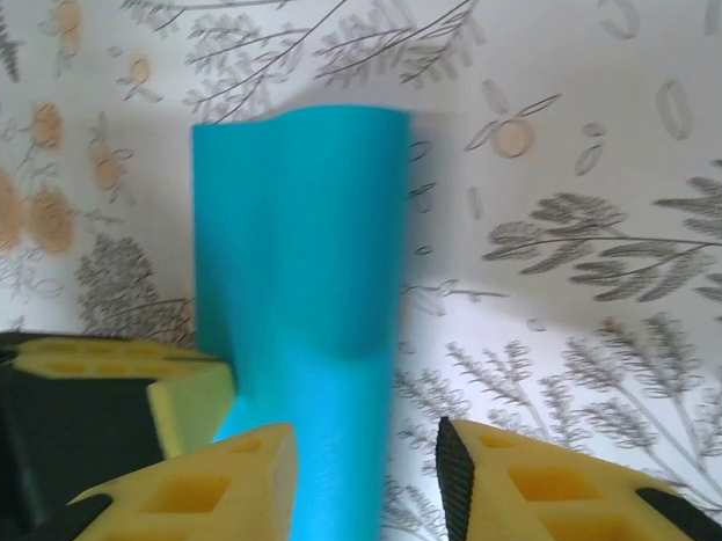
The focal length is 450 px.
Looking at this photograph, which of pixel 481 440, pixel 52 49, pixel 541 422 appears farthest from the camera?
pixel 52 49

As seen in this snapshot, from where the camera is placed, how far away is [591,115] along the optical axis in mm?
106

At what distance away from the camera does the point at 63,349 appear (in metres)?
0.142

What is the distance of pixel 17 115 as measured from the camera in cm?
19.3

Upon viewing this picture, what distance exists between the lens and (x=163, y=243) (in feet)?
0.557

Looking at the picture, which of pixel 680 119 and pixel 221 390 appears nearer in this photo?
pixel 680 119

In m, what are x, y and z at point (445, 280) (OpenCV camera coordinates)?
(0.024, 0.003, 0.127)

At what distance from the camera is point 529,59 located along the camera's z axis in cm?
11.0

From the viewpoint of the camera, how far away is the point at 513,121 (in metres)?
0.113

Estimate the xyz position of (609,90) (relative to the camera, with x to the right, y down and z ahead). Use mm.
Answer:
(58, -42, 104)

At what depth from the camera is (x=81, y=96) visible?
176 mm

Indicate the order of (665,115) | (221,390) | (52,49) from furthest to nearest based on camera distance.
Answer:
1. (52,49)
2. (221,390)
3. (665,115)

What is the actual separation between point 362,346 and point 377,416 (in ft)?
0.076

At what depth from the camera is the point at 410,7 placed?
119 millimetres

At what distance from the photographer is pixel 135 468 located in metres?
0.124

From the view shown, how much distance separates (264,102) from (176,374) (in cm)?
8.8

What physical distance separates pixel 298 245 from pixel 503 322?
0.060 m

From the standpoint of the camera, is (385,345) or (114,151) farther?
(114,151)

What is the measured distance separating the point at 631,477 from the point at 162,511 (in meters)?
0.068

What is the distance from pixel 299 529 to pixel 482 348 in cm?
8.2

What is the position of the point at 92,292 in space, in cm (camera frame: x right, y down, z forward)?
(-11.4, 0.9, 19.2)

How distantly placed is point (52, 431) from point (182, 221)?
7.9cm
